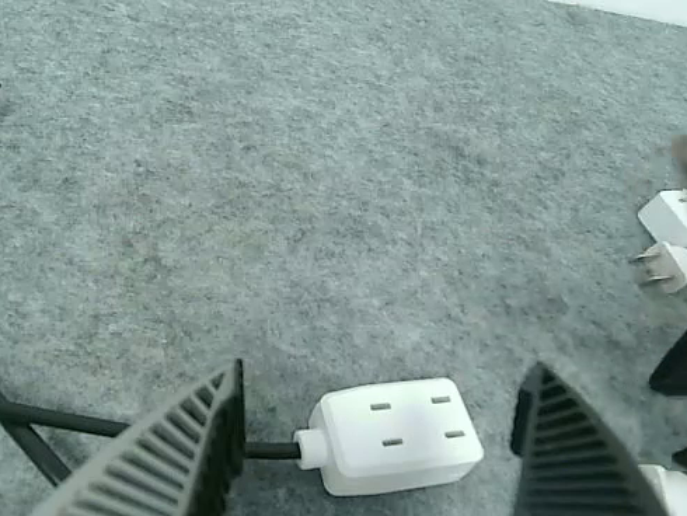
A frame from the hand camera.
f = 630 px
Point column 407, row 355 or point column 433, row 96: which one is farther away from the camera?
Between point column 407, row 355 and point column 433, row 96, the object deeper in the scene is point column 433, row 96.
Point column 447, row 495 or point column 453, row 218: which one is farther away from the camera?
Between point column 447, row 495 and point column 453, row 218, the object deeper in the scene is point column 453, row 218.
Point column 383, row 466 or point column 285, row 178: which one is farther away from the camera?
Between point column 383, row 466 and point column 285, row 178, the object deeper in the scene is point column 285, row 178.
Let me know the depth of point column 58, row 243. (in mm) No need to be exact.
Point column 58, row 243 sits 219 millimeters from the camera.
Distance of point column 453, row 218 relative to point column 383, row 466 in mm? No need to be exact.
The estimated distance from point column 453, row 218 to point column 383, row 466 is 141 millimeters.
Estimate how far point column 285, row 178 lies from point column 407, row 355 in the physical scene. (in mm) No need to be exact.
Straight-line distance, point column 407, row 355 to point column 285, row 178: 96 millimeters.
